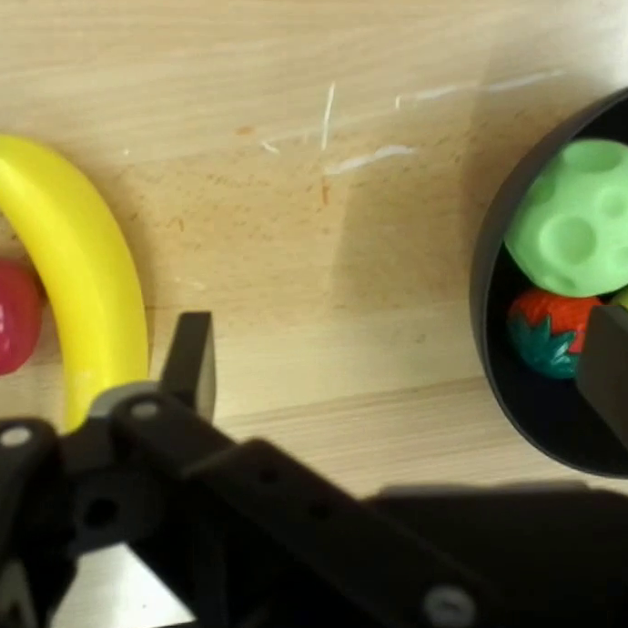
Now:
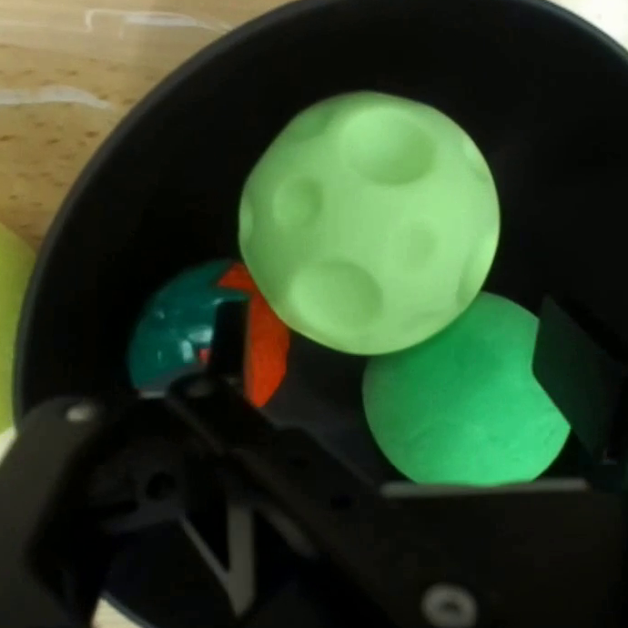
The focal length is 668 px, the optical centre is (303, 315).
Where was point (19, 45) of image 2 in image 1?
[363, 130]
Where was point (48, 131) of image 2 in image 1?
[385, 173]
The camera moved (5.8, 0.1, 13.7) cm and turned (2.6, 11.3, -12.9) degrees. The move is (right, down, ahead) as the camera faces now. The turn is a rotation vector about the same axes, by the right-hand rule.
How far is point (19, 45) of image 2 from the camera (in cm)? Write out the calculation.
Match in image 1: (363, 130)
Lens distortion: small
Without the rotation = (363, 130) rotated by (-2.6, -11.3, 12.9) degrees = (268, 166)
Parallax in x = 268 - 19 = 249 px
Pixels from centre = 268 - 303 = -35 px
Depth = (focal length · move right - pixels from centre · move ahead) / parallax = (668 · 5.8 - (-35) · 13.7) / 249 = (3874.4 - (-479.5)) / 249 = 4353.9 / 249 = 17.5 cm
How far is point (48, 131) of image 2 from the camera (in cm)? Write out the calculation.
Match in image 1: (385, 173)
Lens distortion: small
Without the rotation = (385, 173) rotated by (-2.6, -11.3, 12.9) degrees = (279, 212)
Parallax in x = 279 - 48 = 231 px
Pixels from centre = 279 - 303 = -24 px
Depth = (focal length · move right - pixels from centre · move ahead) / parallax = (668 · 5.8 - (-24) · 13.7) / 231 = (3874.4 - (-328.8)) / 231 = 4203.2 / 231 = 18.2 cm
